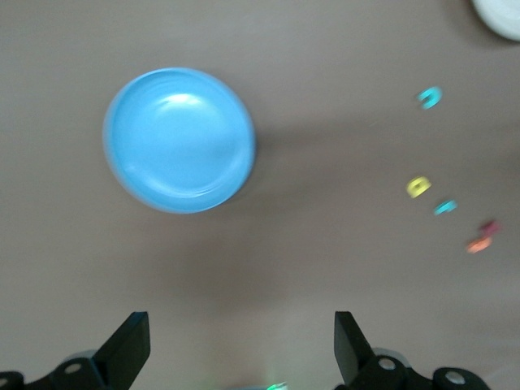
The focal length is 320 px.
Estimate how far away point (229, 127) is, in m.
0.435
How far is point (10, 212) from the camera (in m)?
0.479
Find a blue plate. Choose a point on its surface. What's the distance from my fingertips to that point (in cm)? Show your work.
Where the fingertips would meet: pixel (242, 317), depth ≈ 16.4 cm
Blue plate: pixel (179, 136), depth ≈ 44.0 cm
Ahead = object depth - fingertip depth = 44.0 - 16.4 = 27.6 cm
Right of the fingertips ≈ -10.5 cm
Down from the fingertips ≈ -15.0 cm
Total distance = √(ahead² + right² + down²) = √(27.6² + (-10.5)² + (-15.0)²) = 33.1 cm
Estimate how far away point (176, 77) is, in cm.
40.5
